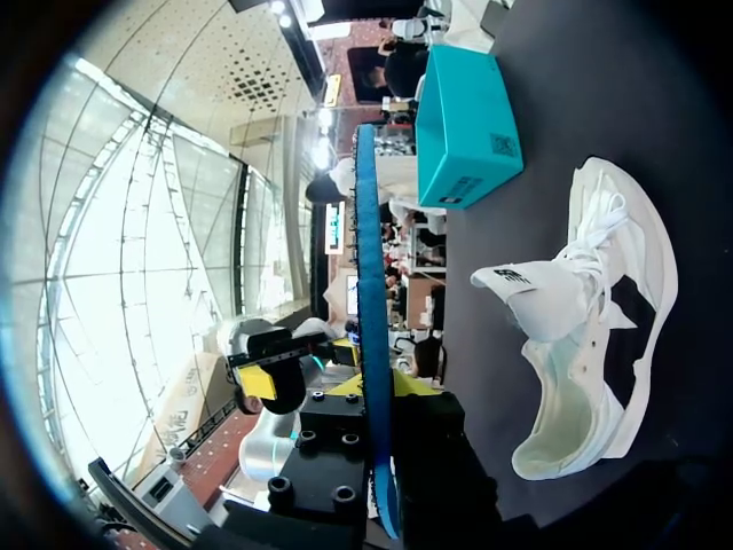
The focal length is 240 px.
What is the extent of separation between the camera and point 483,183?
1.400ft

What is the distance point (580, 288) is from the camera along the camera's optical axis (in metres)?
0.12

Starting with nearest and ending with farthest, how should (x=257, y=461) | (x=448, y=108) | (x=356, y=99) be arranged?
(x=448, y=108)
(x=257, y=461)
(x=356, y=99)

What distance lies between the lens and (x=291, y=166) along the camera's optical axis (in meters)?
5.24

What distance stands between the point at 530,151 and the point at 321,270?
690.2cm

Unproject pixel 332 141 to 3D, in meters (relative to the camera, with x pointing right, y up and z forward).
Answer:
(-1.303, 3.623, 5.382)

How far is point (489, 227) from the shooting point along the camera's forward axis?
50.0 centimetres

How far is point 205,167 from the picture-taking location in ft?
12.21

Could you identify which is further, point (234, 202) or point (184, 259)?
point (234, 202)

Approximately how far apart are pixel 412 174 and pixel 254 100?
17.948ft

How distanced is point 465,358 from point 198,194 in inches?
215.83

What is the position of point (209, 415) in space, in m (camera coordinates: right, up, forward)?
(-3.609, -2.767, 3.443)

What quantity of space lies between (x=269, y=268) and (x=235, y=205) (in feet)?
6.25

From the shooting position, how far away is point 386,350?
0.07 meters

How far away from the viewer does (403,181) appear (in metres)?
1.43

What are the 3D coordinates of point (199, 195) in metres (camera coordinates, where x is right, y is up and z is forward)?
(-3.834, 1.809, 3.726)

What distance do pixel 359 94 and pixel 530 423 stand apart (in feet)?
21.68

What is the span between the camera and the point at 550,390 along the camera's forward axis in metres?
0.16

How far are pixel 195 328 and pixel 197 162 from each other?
3445 mm

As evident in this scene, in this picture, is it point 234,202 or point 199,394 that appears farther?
point 234,202

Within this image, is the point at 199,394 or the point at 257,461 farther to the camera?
the point at 199,394

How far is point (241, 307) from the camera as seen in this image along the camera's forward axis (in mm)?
5164

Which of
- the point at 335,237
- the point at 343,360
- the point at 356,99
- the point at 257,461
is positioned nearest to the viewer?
the point at 343,360
